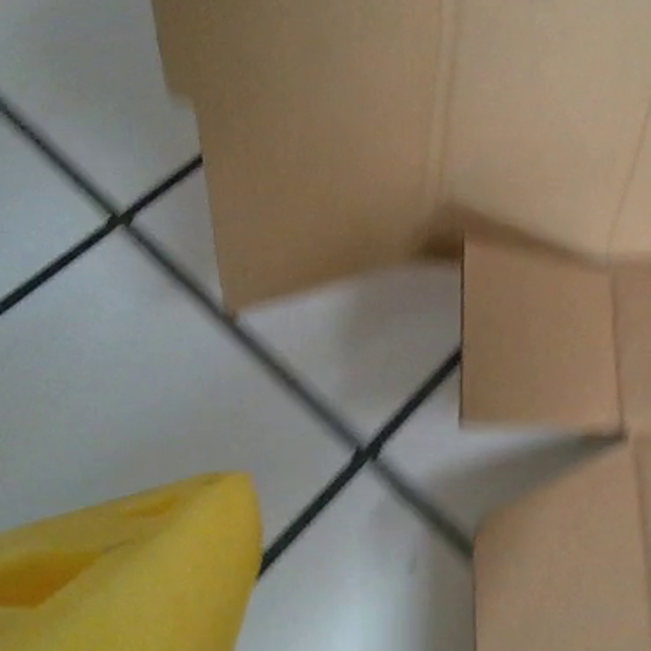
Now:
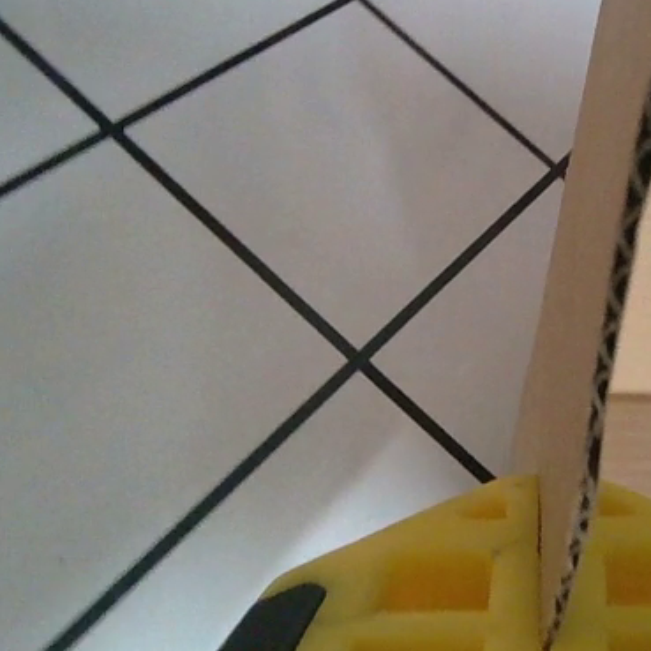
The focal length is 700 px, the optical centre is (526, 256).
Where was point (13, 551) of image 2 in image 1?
[349, 356]
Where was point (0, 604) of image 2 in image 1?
[348, 393]
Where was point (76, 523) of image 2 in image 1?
[390, 338]
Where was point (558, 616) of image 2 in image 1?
on the gripper
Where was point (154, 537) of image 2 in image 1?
[448, 350]
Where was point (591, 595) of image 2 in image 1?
on the gripper
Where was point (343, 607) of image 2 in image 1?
on the gripper
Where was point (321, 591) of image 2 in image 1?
on the gripper
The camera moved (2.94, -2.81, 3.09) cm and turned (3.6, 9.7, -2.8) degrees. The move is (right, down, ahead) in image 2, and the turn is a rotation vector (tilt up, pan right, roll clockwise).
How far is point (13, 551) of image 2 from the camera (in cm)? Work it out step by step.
In image 1: (349, 356)
Lens distortion: too large to triangulate
Depth by eye ≈ 15.2 cm
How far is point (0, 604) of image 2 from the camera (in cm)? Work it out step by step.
In image 1: (348, 393)
Lens distortion: small
Corrected for the turn = (348, 393) rotated by (-3.6, -9.7, 2.8) degrees = (203, 437)
Parallax in x = 203 - 0 = 203 px
Pixels from centre = 203 - 526 = -323 px
Depth = (focal length × move right - pixels from centre × move ahead) / parallax = (700 × 2.94 - (-323) × 3.09) / 203 = (2058 - (-998.07)) / 203 = 3056.07 / 203 = 15.1 cm
